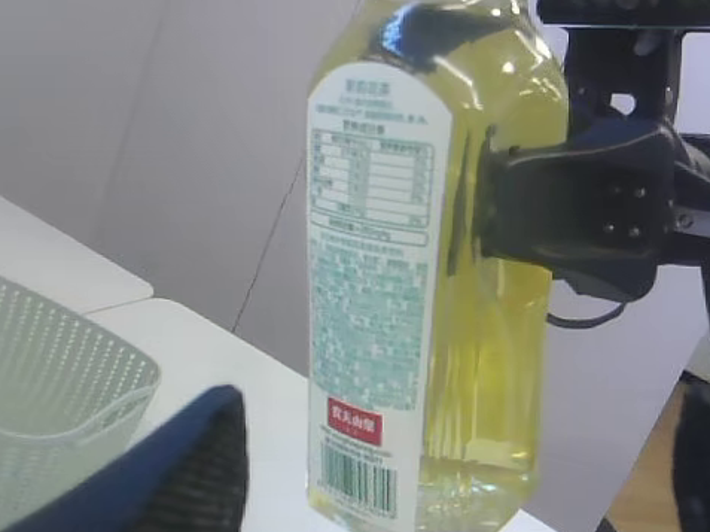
Prompt: fingertips—the bottle distance? Tell me briefly.
Response: Estimated at 0.8 in.

